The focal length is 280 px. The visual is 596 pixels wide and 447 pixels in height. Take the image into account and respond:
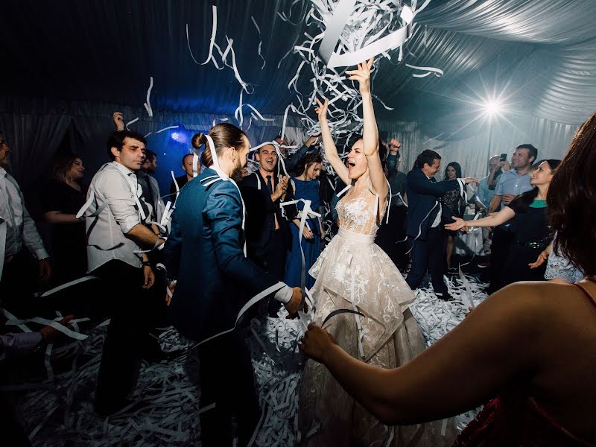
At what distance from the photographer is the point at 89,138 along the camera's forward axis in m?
7.11

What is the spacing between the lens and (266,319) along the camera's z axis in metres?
3.74

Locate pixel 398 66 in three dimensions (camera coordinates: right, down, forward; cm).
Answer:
(189, -293, 517)

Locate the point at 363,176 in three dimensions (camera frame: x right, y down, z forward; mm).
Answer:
(587, -414, 2479)

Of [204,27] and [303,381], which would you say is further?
[204,27]

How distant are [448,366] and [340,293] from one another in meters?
1.47

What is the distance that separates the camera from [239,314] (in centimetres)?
140

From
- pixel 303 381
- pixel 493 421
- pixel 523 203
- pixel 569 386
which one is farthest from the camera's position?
pixel 523 203

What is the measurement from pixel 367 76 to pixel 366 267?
1340 mm

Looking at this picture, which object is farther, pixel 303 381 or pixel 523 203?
pixel 523 203

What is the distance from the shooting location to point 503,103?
7.13m

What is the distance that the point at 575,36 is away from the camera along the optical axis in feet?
13.2

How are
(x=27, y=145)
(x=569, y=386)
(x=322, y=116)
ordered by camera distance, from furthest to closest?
(x=27, y=145)
(x=322, y=116)
(x=569, y=386)

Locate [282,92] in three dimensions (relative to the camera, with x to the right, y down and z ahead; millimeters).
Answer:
(-334, -3042, 6542)

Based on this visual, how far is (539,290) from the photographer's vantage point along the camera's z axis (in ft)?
1.93

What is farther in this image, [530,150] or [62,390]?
[530,150]

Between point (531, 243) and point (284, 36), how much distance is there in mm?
4183

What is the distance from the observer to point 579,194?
2.09 ft

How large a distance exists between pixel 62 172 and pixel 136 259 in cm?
180

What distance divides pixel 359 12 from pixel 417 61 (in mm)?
4231

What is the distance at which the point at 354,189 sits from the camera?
100 inches

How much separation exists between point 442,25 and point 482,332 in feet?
16.4

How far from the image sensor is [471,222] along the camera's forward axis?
3.14 m
